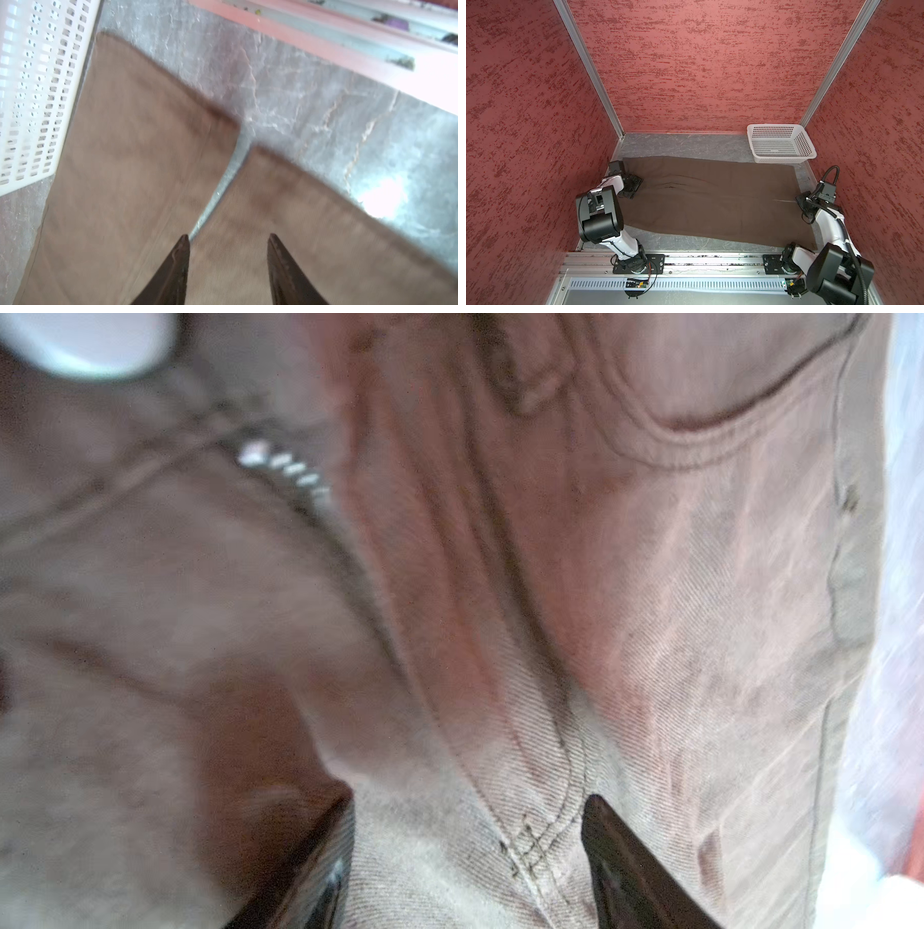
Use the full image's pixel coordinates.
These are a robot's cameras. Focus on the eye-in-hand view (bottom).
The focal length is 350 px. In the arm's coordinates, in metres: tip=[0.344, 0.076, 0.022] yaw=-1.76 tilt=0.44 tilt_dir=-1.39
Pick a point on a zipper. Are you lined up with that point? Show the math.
Zipper: pixel (284, 465)
Going straight down, the gripper lands at: (447, 783)
Error right in the picture ≈ -0.033 m
Error up in the picture ≈ 0.083 m
Picture right, in the arm's axes = (cos(yaw), sin(yaw)) = (cos(-1.76), sin(-1.76)) = (-0.188, -0.982)
Picture up, in the arm's axes = (-sin(yaw), cos(yaw)) = (0.982, -0.188)
Move = error right × picture right + error up × picture up = -0.033 × (-0.188, -0.982) + 0.083 × (0.982, -0.188) = (0.088, 0.017) m
New position = tip + move = (0.344, 0.076) + (0.088, 0.017) = (0.432, 0.093) m
Distance to move = √(0.088² + 0.017²) = 0.090 m
Lined up (within 0.02 m)? 0.090 ≥ 0.02, so no
